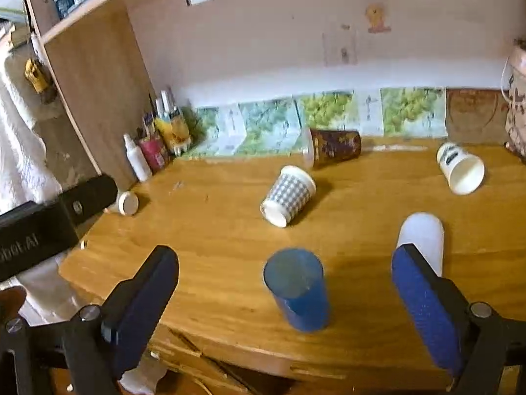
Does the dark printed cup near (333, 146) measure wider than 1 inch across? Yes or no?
Yes.
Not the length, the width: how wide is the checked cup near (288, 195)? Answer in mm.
64 millimetres.
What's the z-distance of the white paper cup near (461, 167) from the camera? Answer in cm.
44.6 centimetres.
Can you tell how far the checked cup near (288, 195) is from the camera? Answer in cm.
48.8 centimetres.
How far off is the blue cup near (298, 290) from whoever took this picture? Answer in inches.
11.0 inches.
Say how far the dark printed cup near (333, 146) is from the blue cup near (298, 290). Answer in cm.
35.4 centimetres.
